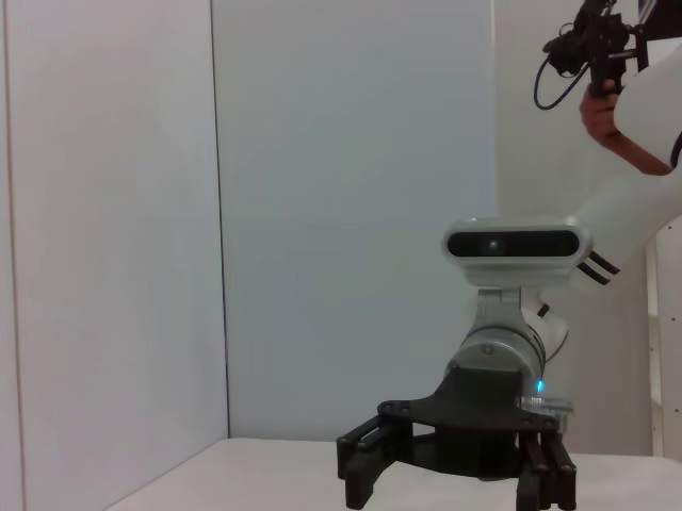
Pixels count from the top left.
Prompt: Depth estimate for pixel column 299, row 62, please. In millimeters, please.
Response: 924 mm

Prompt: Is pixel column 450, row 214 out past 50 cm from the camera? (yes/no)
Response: yes

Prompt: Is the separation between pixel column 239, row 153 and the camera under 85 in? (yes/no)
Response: yes

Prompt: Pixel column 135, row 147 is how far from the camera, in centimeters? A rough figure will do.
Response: 75 cm

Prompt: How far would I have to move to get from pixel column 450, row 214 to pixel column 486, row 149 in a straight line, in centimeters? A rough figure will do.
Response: 10 cm

